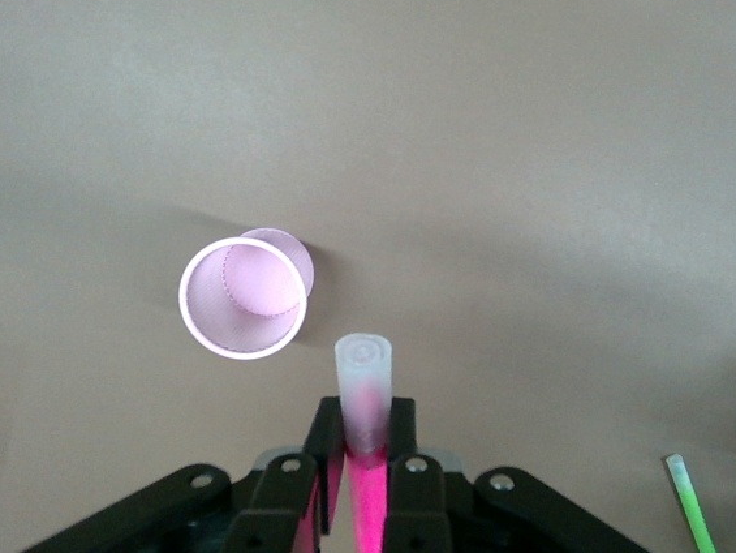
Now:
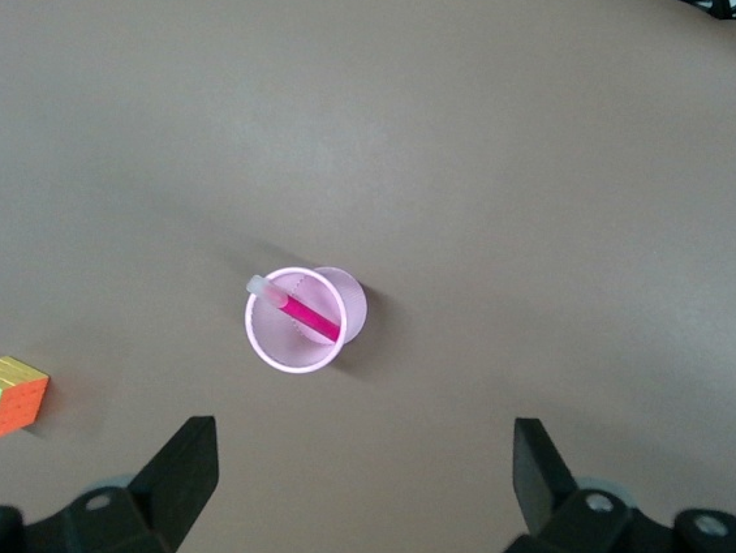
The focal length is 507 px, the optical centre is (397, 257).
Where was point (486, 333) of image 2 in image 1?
[448, 275]
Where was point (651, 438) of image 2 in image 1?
[616, 352]
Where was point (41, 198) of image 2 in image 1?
out of view
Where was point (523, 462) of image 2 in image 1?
on the gripper
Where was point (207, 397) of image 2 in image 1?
[142, 397]
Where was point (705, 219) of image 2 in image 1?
[653, 129]
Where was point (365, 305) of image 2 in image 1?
[312, 266]
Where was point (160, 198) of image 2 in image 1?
[28, 172]
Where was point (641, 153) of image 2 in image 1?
[588, 64]
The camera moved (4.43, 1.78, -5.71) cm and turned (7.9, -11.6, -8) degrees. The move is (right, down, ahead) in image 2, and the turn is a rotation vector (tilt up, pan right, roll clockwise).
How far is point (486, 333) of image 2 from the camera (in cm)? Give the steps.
In image 1: (448, 275)
Lens distortion: small
Corrected for the turn = (448, 275) rotated by (-7.9, 11.6, 8) degrees = (549, 363)
Disparity in x = 549 - 486 = 63 px
Pixels from centre = 549 - 397 = 152 px
Depth = (focal length * move right - pixels from centre * move ahead) / disparity = (507 * 4.43 - 152 * (-5.71)) / 63 = (2246.01 - (-867.92)) / 63 = 3113.93 / 63 = 49.4 cm
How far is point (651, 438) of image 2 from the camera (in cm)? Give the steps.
In image 1: (616, 352)
Lens distortion: small
Corrected for the turn = (616, 352) rotated by (-7.9, 11.6, 8) degrees = (741, 486)
Disparity in x = 741 - 651 = 90 px
Pixels from centre = 741 - 397 = 344 px
Depth = (focal length * move right - pixels from centre * move ahead) / disparity = (507 * 4.43 - 344 * (-5.71)) / 90 = (2246.01 - (-1964.24)) / 90 = 4210.25 / 90 = 46.8 cm
